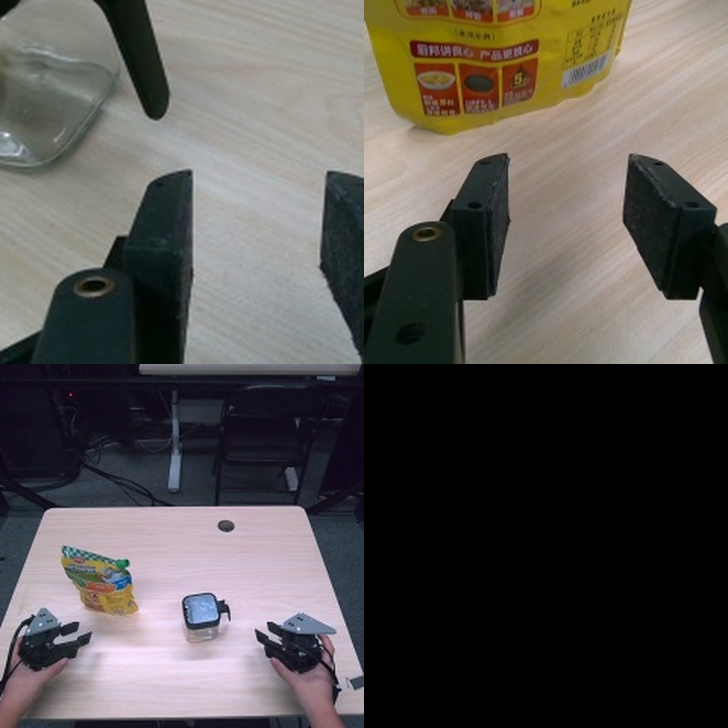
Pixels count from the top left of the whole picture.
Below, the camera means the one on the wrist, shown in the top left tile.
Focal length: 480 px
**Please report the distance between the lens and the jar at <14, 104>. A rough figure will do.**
21 cm

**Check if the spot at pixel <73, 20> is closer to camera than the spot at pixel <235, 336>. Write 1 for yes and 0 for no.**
0

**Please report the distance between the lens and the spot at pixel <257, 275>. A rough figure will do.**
16 cm

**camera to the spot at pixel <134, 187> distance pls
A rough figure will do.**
18 cm

